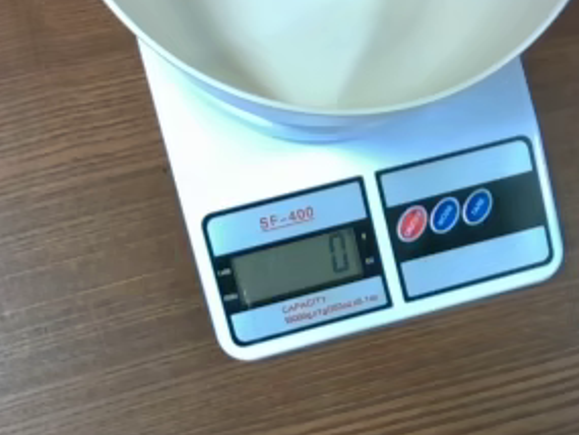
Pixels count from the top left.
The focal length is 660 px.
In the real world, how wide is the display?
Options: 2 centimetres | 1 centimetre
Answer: 2 centimetres
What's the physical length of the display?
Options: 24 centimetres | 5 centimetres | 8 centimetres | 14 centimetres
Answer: 5 centimetres
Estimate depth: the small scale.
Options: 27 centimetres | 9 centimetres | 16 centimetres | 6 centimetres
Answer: 27 centimetres
